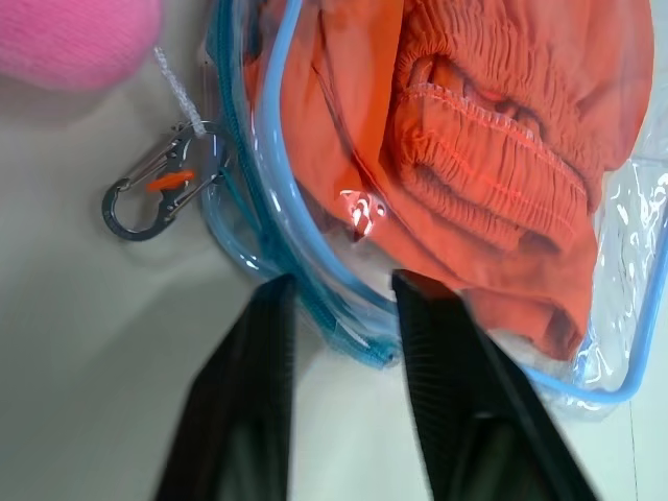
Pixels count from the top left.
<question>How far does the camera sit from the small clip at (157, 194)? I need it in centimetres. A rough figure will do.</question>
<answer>Roughly 11 cm</answer>
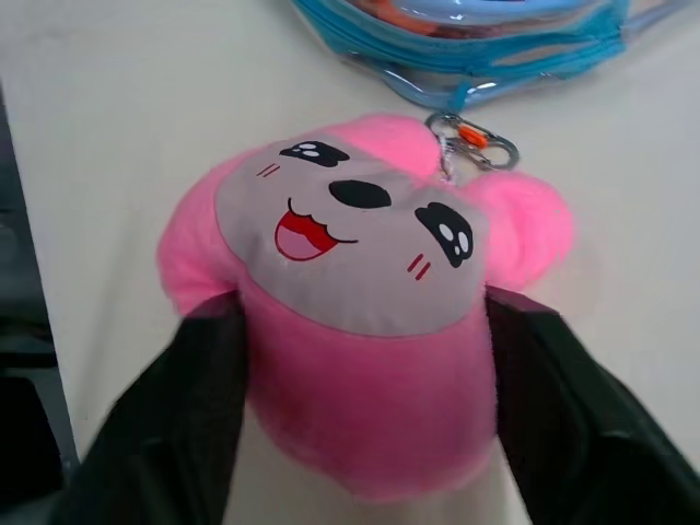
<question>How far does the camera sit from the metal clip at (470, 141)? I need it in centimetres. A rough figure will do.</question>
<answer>Roughly 15 cm</answer>
